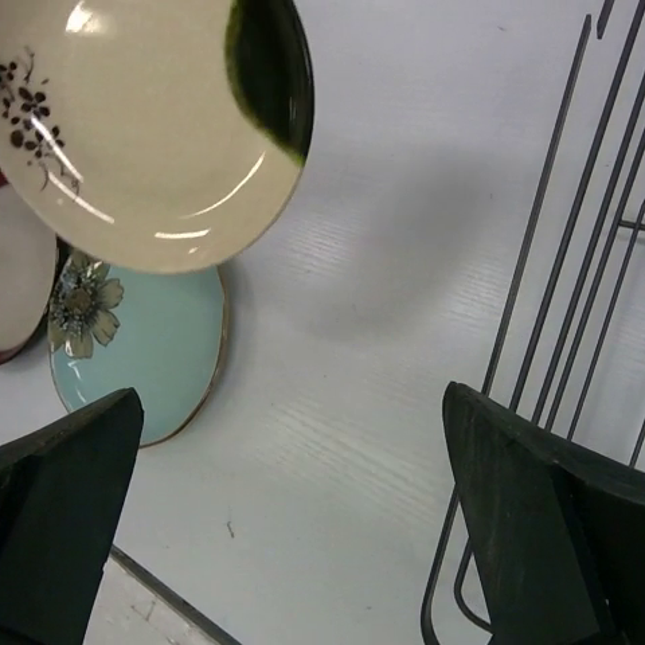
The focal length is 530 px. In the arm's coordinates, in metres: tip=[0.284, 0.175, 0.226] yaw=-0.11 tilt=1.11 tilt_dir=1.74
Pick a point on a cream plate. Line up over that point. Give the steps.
Cream plate: at (148, 124)
Spot straight below the gripper: (461, 403)
Gap right in the image ≈ -0.087 m
Gap up in the image ≈ 0.119 m
Image right, in the arm's axes = (cos(yaw), sin(yaw)) = (cos(-0.11), sin(-0.11)) = (0.994, -0.110)
Image up, in the arm's axes = (-sin(yaw), cos(yaw)) = (0.110, 0.994)
Move = gap right × image right + gap up × image up = -0.087 × (0.994, -0.110) + 0.119 × (0.110, 0.994) = (-0.073, 0.128) m
Goal = tip + move = (0.284, 0.175) + (-0.073, 0.128) = (0.211, 0.303) m
Length of the move = √((-0.073)² + 0.128²) = 0.147 m
Already lined up (within 0.02 m)? 0.147 ≥ 0.02, so no
